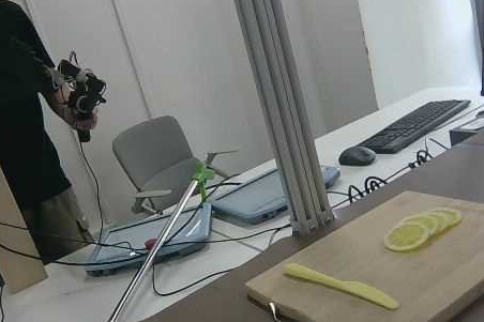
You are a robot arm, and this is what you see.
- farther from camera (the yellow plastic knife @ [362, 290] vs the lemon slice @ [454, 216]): The lemon slice
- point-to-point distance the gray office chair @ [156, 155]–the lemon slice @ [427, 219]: 182 cm
